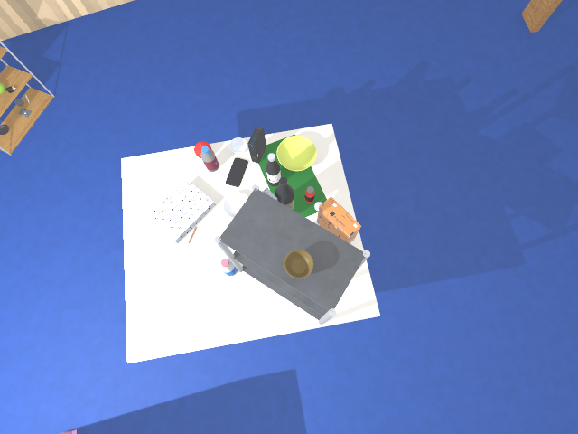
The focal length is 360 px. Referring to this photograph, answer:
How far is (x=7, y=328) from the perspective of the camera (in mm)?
2143

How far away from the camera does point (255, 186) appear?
1151 millimetres

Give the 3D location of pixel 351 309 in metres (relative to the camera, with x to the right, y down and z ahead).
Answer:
(0.256, 0.378, 1.486)

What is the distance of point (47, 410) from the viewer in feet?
6.548

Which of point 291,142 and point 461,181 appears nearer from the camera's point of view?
point 291,142

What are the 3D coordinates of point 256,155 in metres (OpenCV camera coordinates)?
(-0.148, -0.278, 1.635)

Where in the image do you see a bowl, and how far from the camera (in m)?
(234, 203), 1.643 m

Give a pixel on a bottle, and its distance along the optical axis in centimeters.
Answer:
(209, 159), 159.7 centimeters

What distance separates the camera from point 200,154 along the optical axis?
1670 millimetres

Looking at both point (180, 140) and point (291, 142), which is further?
point (180, 140)

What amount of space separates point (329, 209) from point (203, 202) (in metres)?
0.568

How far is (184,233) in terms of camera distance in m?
1.583

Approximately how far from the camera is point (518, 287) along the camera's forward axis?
85.32 inches

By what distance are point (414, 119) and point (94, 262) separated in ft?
7.635

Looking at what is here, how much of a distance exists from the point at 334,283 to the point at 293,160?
2.658 ft

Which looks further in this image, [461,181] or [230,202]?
[461,181]

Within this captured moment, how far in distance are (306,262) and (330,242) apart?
9.6cm

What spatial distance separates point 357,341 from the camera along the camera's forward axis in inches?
82.05

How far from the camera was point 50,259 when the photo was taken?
7.467 feet
